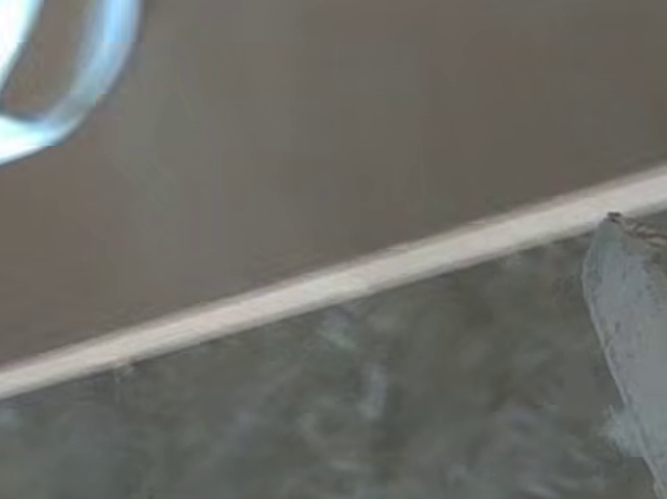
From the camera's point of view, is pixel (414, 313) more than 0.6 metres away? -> no
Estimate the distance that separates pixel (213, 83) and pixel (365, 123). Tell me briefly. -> The distance of pixel (213, 83) from pixel (365, 123) is about 0.044 metres.
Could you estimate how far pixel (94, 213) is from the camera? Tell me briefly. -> The distance between the lens and pixel (94, 213) is 0.274 metres.
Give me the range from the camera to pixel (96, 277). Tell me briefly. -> In this image, the depth of pixel (96, 277) is roughly 0.268 metres.
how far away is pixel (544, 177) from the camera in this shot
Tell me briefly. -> From the lens, pixel (544, 177) is about 0.235 metres away.
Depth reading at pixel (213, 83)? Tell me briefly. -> Pixel (213, 83) lies at roughly 0.272 metres from the camera.
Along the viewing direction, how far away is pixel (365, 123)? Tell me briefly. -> The range from the camera to pixel (365, 123) is 0.253 metres.
